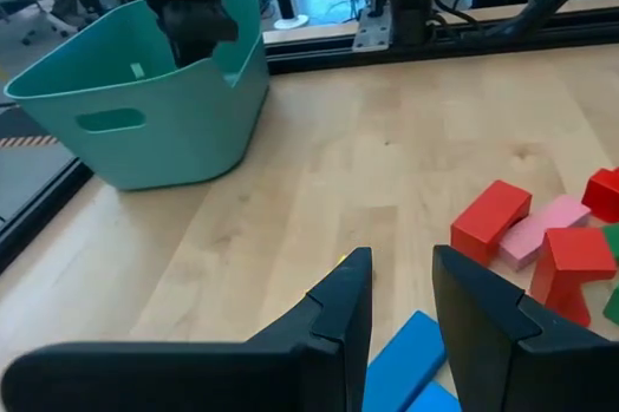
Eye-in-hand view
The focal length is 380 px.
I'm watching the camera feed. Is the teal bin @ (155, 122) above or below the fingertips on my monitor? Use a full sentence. The teal bin @ (155, 122) appears above the fingertips in the photo.
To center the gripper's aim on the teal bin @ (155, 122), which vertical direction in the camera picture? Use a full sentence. To point straight at the teal bin @ (155, 122), the robot's hand shifts in its camera picture up.
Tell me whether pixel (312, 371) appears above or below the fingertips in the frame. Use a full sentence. In the frame, pixel (312, 371) is below the fingertips.
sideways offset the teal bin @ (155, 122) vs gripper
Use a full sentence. The left/right displacement of the teal bin @ (155, 122) relative to the tool tip is 19.2 cm to the left.
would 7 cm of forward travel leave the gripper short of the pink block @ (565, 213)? yes
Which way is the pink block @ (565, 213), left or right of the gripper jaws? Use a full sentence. Relative to my fingers, the pink block @ (565, 213) is on my right.
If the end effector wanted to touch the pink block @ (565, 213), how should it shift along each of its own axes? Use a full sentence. Shift 13.6 cm to the right, 4.7 cm down and 16.7 cm forward.
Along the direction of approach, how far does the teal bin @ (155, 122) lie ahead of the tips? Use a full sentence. Along the tool axis, the teal bin @ (155, 122) sits beyond the tool tip by 23.3 cm.
